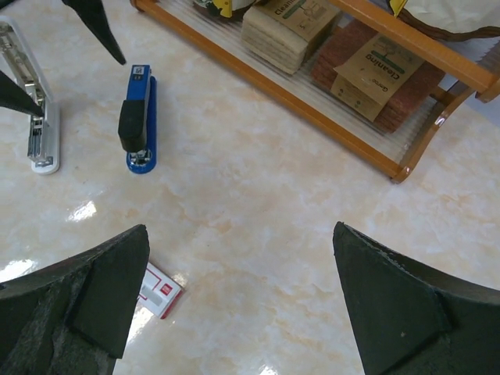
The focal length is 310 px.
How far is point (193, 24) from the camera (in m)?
0.496
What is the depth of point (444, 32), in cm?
30.1
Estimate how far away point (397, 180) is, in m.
0.402
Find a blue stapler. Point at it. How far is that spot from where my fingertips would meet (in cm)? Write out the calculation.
Where the fingertips would meet: at (242, 231), depth ≈ 14.9 cm
Blue stapler: at (137, 115), depth ≈ 35.1 cm
Ahead = object depth - fingertip depth = 35.1 - 14.9 = 20.2 cm
Right of the fingertips ≈ -12.5 cm
Down from the fingertips ≈ -10.6 cm
Distance = √(ahead² + right² + down²) = √(20.2² + (-12.5)² + (-10.6)²) = 26.0 cm
